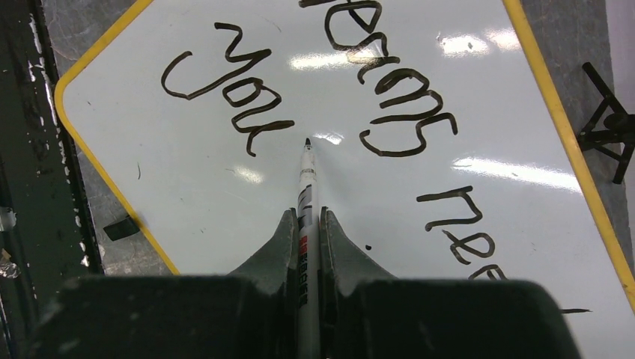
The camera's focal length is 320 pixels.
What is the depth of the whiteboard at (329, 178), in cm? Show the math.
Actual span ≈ 31.0 cm
Opposite edges: (105, 178), (589, 178)
Span in the image = 589 − 105 = 484 px
Depth = focal length × actual span ÷ span in the image = 320 × 31.0 ÷ 484 = 20.5 cm
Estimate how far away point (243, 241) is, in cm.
23.4
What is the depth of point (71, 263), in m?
0.26
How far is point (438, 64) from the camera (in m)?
0.16
